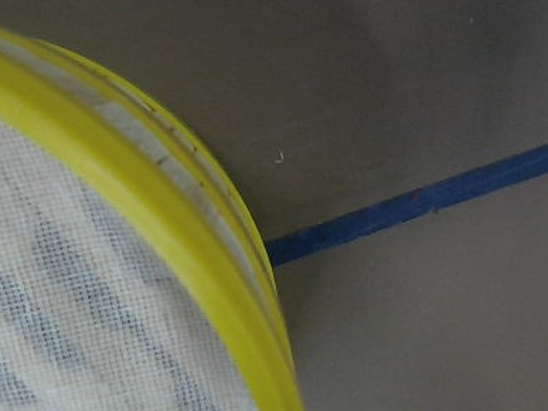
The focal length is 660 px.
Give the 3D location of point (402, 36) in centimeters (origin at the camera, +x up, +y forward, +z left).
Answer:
(5.7, 22.8, -4.3)

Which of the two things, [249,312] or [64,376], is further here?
[64,376]

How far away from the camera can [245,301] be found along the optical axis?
117 millimetres

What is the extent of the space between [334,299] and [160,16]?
0.117m

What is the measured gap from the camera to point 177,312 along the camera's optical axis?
14.9 cm

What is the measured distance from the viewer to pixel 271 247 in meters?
0.240

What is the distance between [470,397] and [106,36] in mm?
191

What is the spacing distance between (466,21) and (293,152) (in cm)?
7.2

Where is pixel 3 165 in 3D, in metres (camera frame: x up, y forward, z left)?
(0.009, 0.142, 0.059)

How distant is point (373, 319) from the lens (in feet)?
0.815

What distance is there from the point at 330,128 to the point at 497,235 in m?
0.074

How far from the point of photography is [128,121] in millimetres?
124

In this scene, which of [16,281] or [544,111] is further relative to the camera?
[544,111]

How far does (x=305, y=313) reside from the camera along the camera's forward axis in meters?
0.246

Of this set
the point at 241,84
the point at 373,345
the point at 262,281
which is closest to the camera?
the point at 262,281

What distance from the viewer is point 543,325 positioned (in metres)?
0.253

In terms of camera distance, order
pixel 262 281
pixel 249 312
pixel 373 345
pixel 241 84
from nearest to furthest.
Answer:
pixel 249 312, pixel 262 281, pixel 241 84, pixel 373 345

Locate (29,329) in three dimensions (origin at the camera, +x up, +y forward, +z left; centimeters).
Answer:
(-2.9, 15.2, 5.8)

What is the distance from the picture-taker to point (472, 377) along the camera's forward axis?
10.07 inches

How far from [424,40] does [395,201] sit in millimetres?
56

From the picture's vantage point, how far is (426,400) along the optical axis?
0.257 metres

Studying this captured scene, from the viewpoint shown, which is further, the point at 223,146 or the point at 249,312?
the point at 223,146

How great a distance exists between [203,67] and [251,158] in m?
0.035
